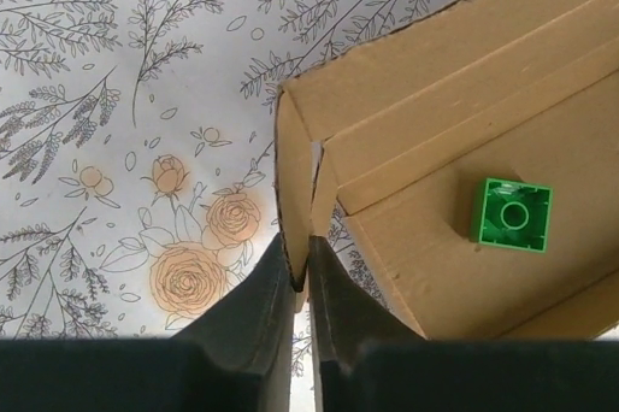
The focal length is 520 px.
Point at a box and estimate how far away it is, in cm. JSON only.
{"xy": [591, 81], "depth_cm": 26.9}
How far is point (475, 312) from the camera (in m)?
0.267
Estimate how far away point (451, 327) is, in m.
0.266
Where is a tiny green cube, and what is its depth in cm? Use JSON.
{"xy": [510, 201], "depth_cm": 25.5}
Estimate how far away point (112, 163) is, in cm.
25.9
